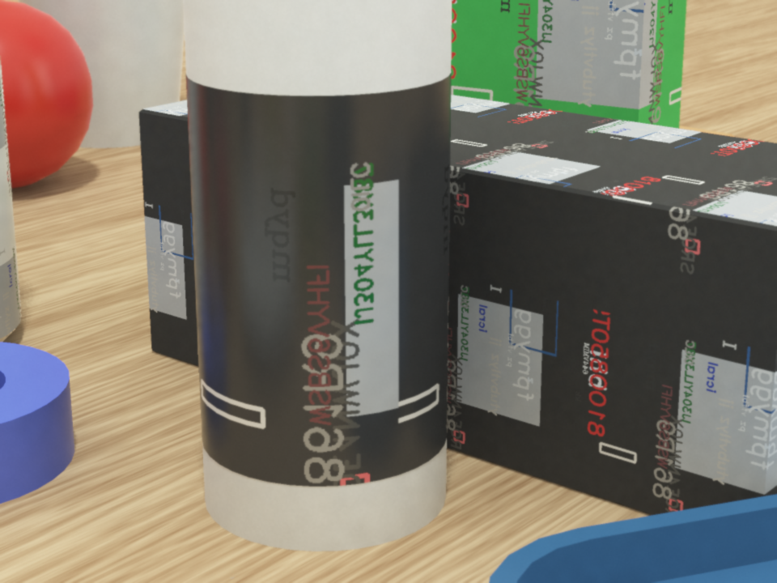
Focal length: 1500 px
### Would you say point (87, 138) lies more than 40 in from where the camera is?
a: No
b: Yes
a

### Would you say point (766, 163) lies more than 6.9 in from where the camera is?
a: Yes
b: No
a

### Would you say point (571, 303) lies more than 7 in from where the camera is?
a: No
b: Yes
b

### Would you say point (361, 490) lies more than 20 in from where the camera is?
a: No
b: Yes
a

